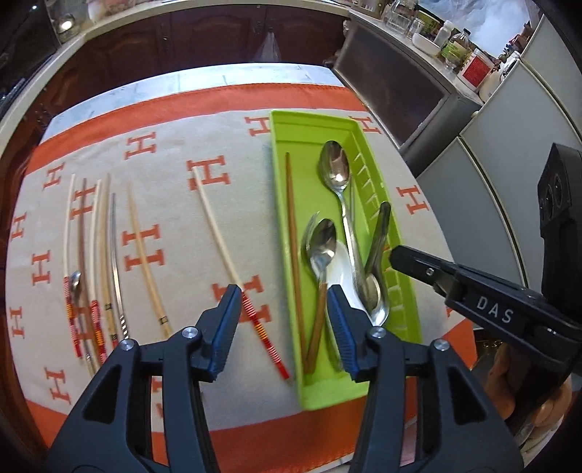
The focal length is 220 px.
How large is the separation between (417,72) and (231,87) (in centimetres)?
59.2

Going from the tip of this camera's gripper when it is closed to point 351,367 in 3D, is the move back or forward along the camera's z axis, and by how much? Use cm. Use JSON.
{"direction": "back", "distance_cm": 6.1}

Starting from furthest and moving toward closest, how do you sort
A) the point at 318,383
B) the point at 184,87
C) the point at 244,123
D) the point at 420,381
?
the point at 184,87 > the point at 244,123 > the point at 318,383 > the point at 420,381

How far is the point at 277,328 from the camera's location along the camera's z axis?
18.9 centimetres

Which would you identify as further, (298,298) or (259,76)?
(259,76)

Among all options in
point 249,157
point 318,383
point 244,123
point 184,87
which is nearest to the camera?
point 318,383

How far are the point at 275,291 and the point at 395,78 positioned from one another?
31.29 inches

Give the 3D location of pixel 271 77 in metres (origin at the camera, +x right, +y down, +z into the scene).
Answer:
(-0.025, -0.290, 0.358)

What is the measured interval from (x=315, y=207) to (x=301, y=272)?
7.5cm

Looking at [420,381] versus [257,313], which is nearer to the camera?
[420,381]

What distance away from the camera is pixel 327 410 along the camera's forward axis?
15.9 cm

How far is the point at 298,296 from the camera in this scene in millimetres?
197

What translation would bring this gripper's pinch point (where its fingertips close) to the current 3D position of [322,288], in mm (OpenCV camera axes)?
(33, 18, 65)

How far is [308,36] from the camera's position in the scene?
70.4cm

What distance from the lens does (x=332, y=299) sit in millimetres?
106

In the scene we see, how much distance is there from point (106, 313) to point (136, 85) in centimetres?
41.0

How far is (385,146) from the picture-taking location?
1.060 feet

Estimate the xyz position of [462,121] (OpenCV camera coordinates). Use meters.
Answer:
(0.532, -0.324, 0.456)

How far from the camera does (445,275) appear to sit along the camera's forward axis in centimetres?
10.9

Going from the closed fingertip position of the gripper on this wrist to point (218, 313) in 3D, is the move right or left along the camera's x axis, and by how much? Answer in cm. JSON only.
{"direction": "left", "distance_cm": 2.9}

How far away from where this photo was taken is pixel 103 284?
166 millimetres

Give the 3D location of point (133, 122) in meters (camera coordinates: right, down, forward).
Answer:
(-0.230, -0.161, 0.255)

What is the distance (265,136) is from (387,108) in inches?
25.15

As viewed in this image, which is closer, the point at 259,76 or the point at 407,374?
the point at 407,374

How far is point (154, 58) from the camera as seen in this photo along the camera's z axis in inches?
22.28

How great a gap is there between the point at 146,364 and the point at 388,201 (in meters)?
0.232

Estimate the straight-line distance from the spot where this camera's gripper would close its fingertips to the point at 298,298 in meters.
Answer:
0.073
